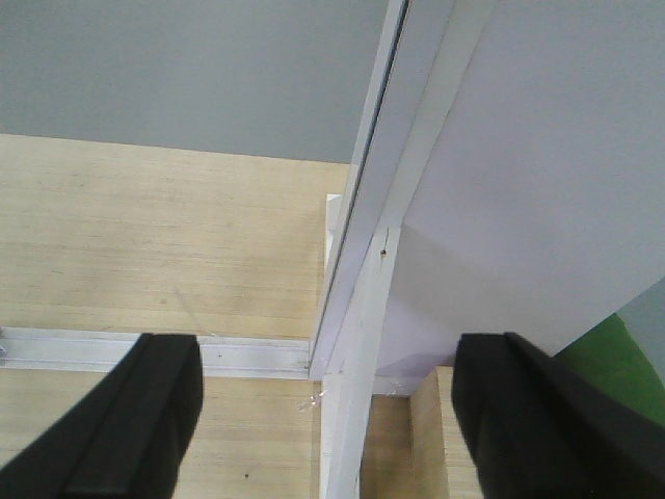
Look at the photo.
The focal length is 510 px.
Input: Where along the depth axis is the point at x=462, y=111, counting from the camera?
Output: 47.0 centimeters
Input: Where along the depth axis is the point at x=302, y=251, counting from the camera?
Output: 127.4 centimeters
Input: Where along the depth axis is the point at x=606, y=251, counting from the camera?
Output: 67.6 centimeters
Input: Where along the depth axis is the point at x=49, y=110, counting from the camera?
Output: 137.3 centimeters
